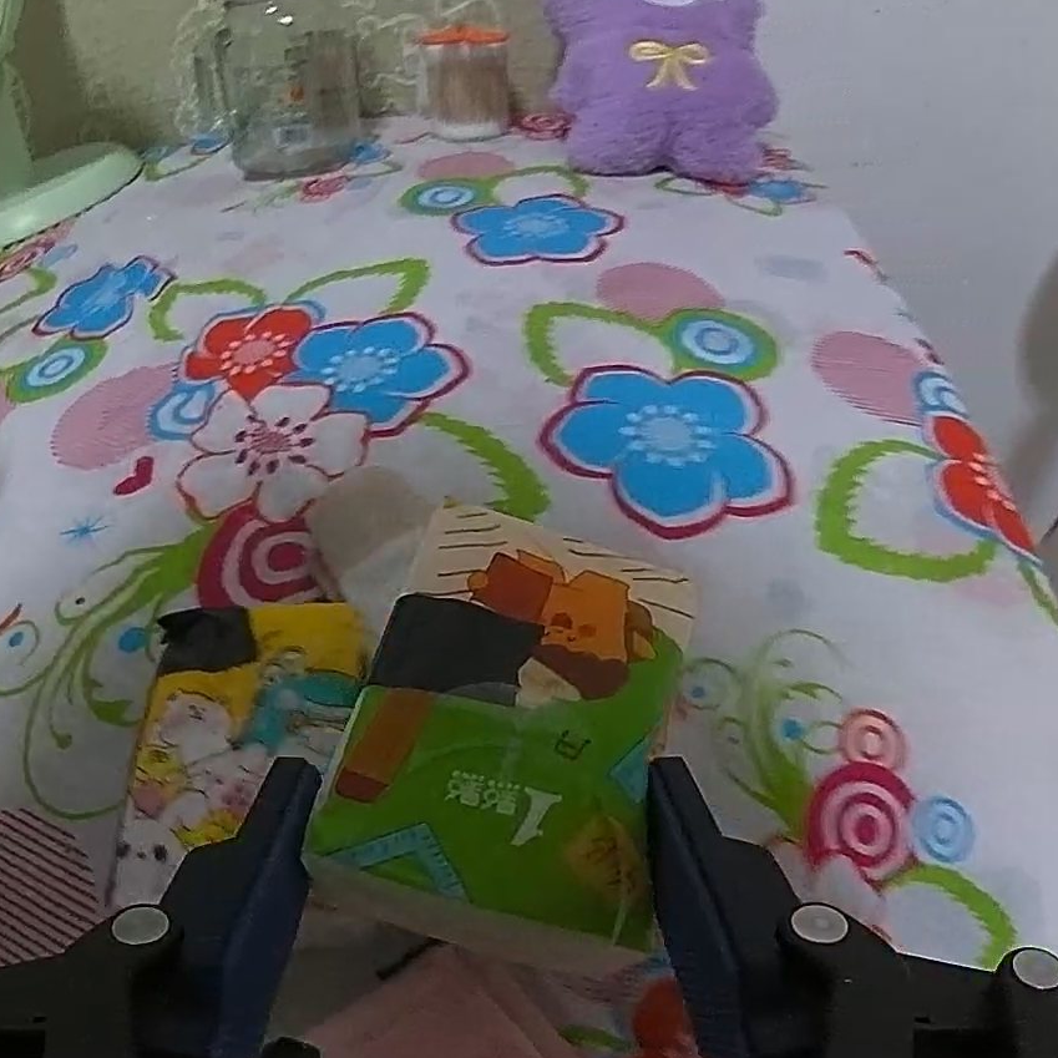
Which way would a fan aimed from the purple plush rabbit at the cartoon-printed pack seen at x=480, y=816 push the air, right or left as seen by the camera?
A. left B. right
A.
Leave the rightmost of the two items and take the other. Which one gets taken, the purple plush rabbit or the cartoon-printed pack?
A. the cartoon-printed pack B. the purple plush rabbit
A.
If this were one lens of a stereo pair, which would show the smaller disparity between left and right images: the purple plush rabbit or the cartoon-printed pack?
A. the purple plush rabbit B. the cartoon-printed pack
A.
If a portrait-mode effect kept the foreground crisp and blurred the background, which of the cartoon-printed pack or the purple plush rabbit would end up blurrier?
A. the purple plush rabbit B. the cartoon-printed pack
A.
